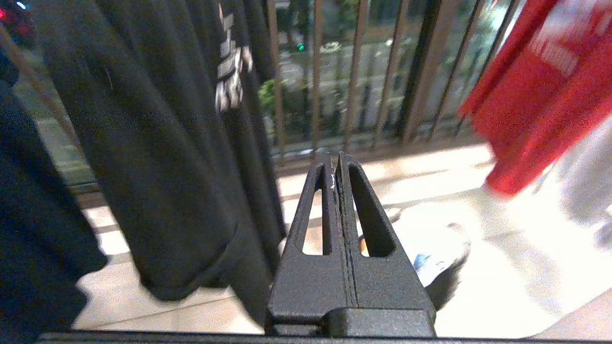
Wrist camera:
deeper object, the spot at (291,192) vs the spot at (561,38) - the spot at (291,192)
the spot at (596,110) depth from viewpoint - 51.9 cm
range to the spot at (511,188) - 68.6 cm
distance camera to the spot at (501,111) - 68.4 cm
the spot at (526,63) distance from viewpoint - 60.7 cm
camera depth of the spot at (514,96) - 64.5 cm
